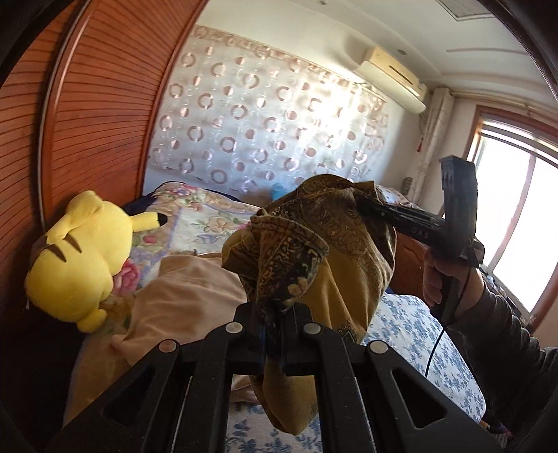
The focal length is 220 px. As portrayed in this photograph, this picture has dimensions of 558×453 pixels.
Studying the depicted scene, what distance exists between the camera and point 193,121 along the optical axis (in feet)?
5.230

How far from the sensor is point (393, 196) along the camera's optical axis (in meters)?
1.977

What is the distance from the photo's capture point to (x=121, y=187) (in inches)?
28.63

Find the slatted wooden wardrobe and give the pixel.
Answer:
[87,122]

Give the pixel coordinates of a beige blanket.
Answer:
(181, 289)

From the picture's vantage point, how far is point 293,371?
6.5 cm

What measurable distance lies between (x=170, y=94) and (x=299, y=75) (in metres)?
1.154

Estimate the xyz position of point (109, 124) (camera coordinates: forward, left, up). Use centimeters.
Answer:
(46.7, 52.0, 34.9)

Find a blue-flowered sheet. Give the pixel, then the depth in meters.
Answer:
(412, 331), 0.396 meters

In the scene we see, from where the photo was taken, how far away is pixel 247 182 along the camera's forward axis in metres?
1.960

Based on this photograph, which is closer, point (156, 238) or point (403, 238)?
point (156, 238)

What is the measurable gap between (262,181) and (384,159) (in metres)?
1.358

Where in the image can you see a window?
(516,216)

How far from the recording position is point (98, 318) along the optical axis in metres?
0.354

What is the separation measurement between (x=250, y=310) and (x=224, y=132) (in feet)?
6.226

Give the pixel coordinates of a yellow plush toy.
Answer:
[77,258]

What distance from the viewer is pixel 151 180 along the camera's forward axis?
1.764 m

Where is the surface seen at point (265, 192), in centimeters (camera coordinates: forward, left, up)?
(204.0, 7.9, 39.9)

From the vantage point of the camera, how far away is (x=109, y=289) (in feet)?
1.397

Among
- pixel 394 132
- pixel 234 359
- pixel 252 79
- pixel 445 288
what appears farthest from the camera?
pixel 394 132

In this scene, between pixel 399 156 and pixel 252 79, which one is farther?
pixel 399 156

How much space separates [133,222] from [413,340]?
0.794 metres
